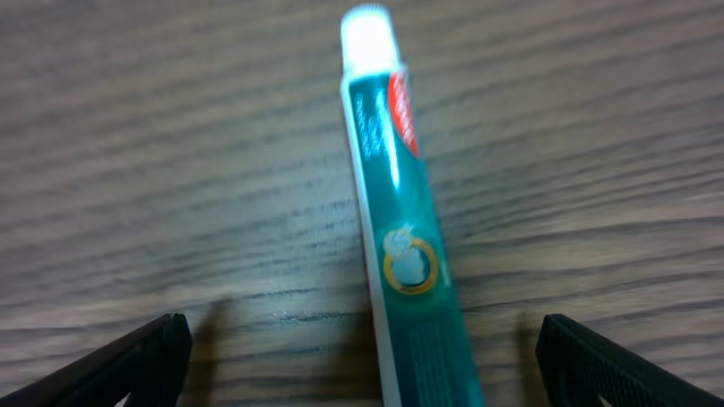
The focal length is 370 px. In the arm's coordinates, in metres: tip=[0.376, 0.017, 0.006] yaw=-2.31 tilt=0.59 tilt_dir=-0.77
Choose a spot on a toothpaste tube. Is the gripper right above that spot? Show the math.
Toothpaste tube: pixel (428, 373)
Going straight down, the gripper lands at: (356, 323)
Offset right in the image ≈ 0.019 m
Offset up in the image ≈ -0.010 m
Image right, in the arm's axes = (cos(yaw), sin(yaw)) = (cos(-2.31), sin(-2.31)) = (-0.674, -0.739)
Image up, in the arm's axes = (-sin(yaw), cos(yaw)) = (0.739, -0.674)
Move = offset right × image right + offset up × image up = 0.019 × (-0.674, -0.739) + (-0.010) × (0.739, -0.674) = (-0.020, -0.007) m
Goal = tip + move = (0.376, 0.017) + (-0.020, -0.007) = (0.356, 0.010) m
Distance to move = √((-0.020)² + (-0.007)²) = 0.021 m
Lined up (within 0.02 m)? 0.021 ≥ 0.02, so no
